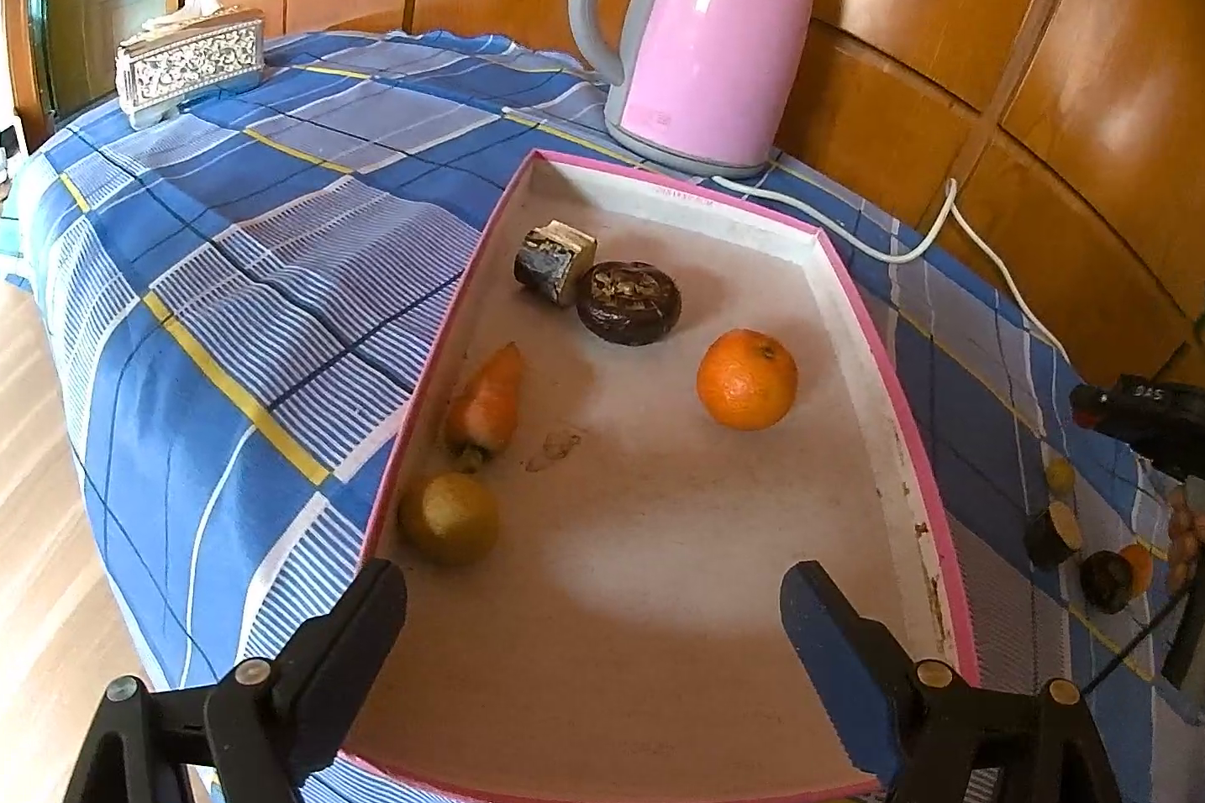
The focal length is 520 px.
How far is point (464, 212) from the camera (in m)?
0.27
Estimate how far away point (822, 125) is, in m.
0.44
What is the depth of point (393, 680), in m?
0.12
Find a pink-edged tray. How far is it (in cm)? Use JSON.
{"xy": [889, 371], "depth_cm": 20.9}
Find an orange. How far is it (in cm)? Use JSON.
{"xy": [748, 380], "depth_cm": 17.7}
